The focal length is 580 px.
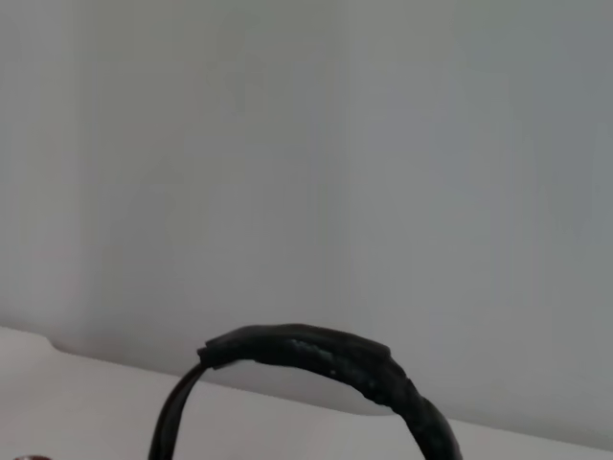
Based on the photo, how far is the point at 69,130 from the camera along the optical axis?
560mm

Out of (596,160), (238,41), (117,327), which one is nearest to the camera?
(596,160)

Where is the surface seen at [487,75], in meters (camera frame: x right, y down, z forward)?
(0.120, -0.108, 0.404)

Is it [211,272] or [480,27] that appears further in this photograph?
[211,272]

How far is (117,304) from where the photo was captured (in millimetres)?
576

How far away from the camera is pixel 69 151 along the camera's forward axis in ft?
1.853

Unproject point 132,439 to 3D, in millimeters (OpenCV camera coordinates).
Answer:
(-127, 147, 412)

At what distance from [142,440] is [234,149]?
0.779 ft

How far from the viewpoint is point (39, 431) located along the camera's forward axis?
42.0 cm

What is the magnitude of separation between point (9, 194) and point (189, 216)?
0.223 meters

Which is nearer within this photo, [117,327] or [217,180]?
[217,180]

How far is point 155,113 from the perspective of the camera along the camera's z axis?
516 mm

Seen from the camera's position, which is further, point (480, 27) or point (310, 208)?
point (310, 208)

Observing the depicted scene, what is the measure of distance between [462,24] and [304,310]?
0.834 feet

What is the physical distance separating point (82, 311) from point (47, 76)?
0.767 feet

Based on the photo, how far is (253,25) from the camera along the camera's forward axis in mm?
463

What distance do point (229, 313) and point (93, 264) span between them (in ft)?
0.518

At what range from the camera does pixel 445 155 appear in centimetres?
42.6

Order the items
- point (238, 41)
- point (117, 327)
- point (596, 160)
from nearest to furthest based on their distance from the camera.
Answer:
1. point (596, 160)
2. point (238, 41)
3. point (117, 327)

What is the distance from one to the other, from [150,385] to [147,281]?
104 mm

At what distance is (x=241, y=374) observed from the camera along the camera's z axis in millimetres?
530

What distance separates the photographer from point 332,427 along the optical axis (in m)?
0.435

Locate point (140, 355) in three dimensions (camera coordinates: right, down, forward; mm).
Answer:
(-170, 121, 573)
